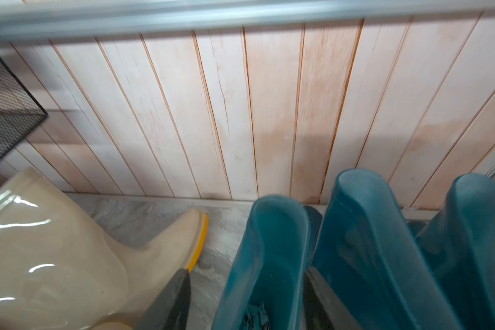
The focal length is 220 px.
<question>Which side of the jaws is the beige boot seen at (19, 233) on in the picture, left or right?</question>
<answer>left</answer>
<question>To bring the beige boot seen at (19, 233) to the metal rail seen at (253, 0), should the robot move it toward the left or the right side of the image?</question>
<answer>right</answer>
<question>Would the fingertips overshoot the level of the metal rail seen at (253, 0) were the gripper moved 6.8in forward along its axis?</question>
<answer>nope</answer>
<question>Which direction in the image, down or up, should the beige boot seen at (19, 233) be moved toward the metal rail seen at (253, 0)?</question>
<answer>up</answer>
